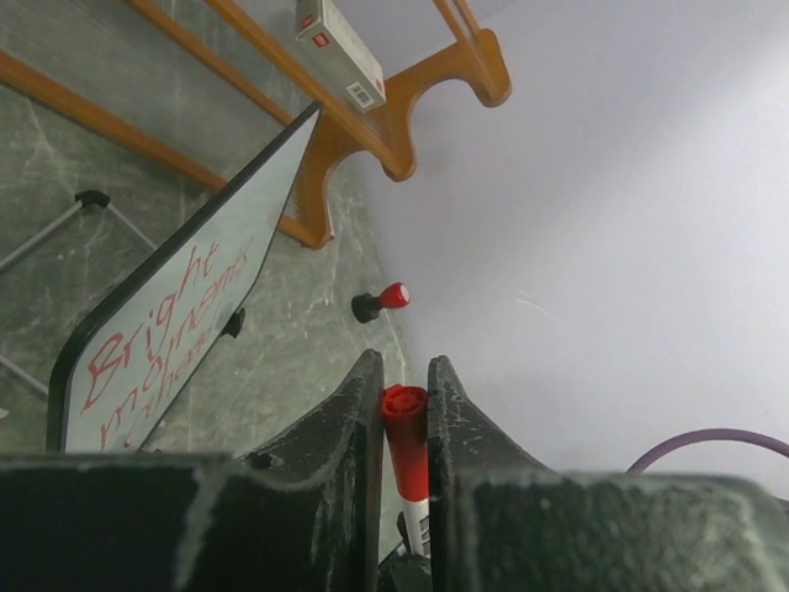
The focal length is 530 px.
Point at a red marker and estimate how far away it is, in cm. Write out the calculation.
Location: (366, 305)
Opposite edges: (354, 311), (409, 293)
Apparent size = sqrt((409 - 354)**2 + (311 - 293)**2) = 58 px
Real size ~ 8.4 cm
Distance = focal length * real size / apparent size = 530 * 8.4 / 58 = 76.8 cm
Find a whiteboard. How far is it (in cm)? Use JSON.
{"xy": [138, 345], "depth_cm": 25.1}
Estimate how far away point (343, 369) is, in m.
0.67
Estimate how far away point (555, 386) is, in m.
0.83
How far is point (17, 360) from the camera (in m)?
0.34
